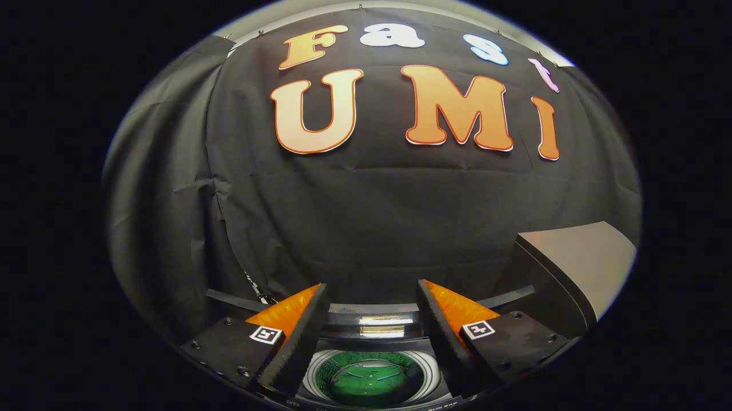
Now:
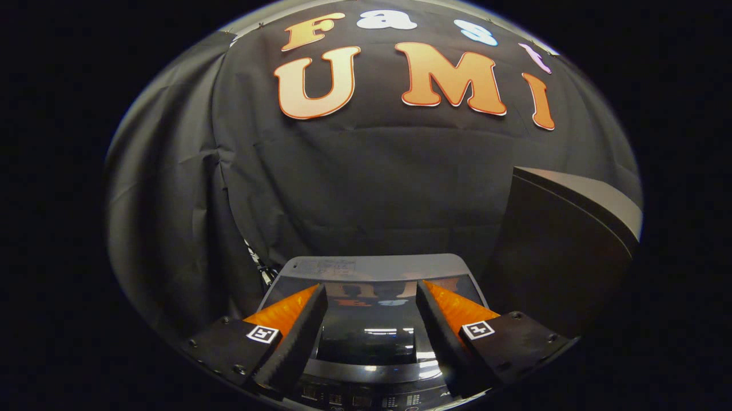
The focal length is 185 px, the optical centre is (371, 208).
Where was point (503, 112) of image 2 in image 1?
[509, 147]
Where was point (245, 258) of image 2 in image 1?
[244, 286]
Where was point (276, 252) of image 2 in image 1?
[275, 281]
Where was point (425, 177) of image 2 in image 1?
[426, 219]
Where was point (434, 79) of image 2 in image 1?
[441, 111]
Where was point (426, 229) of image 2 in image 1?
[424, 267]
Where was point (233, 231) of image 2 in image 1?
[231, 261]
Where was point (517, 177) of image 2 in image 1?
[519, 244]
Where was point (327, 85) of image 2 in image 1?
[326, 116]
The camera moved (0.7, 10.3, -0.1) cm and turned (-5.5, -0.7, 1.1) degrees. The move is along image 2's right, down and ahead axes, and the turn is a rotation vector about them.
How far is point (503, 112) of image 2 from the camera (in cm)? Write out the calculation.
Same point in image 1: (509, 147)
Lens distortion: too large to triangulate
Estimated depth ~ 44.0 cm
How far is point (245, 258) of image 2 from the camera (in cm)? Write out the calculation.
Same point in image 1: (244, 286)
Lens distortion: too large to triangulate
Estimated depth ~ 69.4 cm
